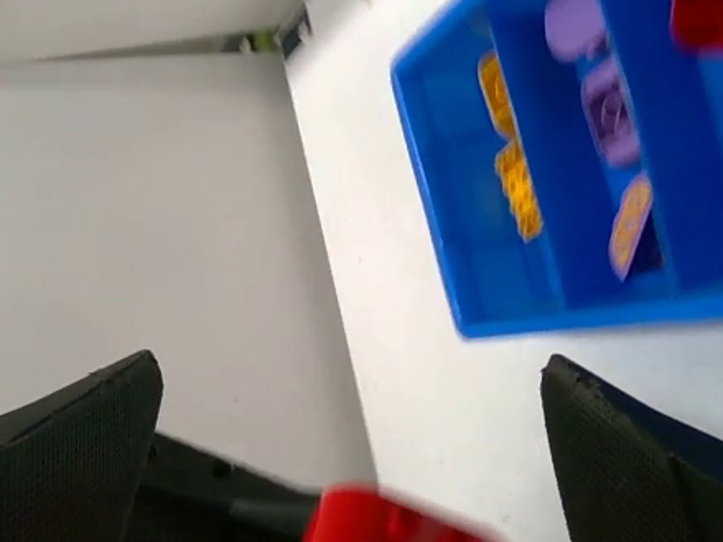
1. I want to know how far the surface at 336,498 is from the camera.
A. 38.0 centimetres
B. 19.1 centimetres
B
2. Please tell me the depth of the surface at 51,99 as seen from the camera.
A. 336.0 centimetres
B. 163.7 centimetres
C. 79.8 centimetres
C
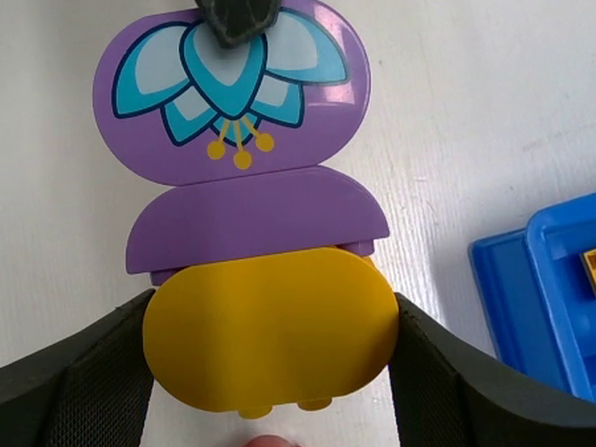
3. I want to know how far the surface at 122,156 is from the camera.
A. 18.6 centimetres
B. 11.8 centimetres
B
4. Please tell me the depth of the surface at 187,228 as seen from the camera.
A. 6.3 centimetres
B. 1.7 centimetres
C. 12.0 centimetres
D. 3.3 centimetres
C
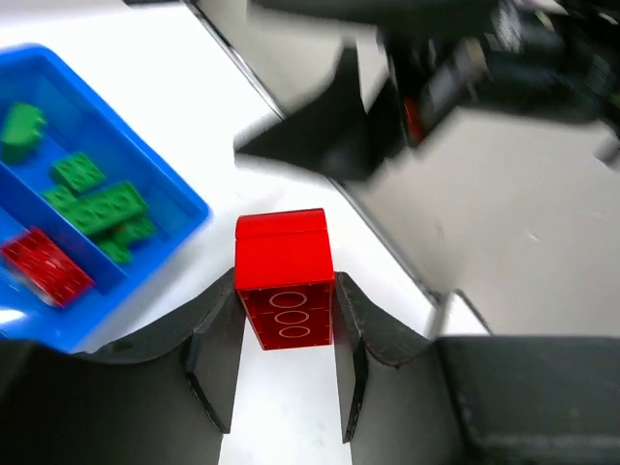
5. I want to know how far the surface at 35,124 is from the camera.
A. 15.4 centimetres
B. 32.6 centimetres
B
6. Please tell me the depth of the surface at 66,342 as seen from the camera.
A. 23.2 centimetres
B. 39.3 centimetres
A
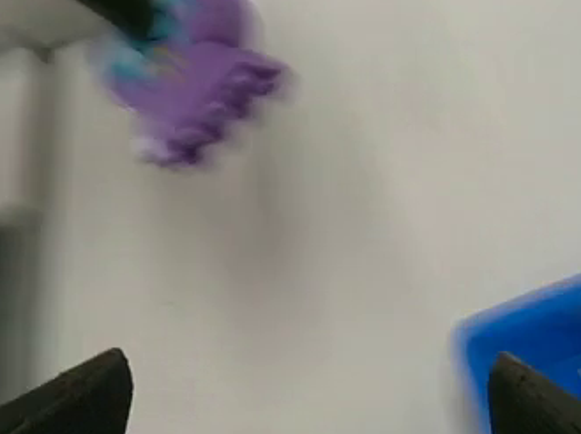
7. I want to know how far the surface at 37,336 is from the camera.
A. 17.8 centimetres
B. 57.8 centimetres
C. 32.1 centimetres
B
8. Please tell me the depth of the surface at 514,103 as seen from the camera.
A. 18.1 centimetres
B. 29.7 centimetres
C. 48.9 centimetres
C
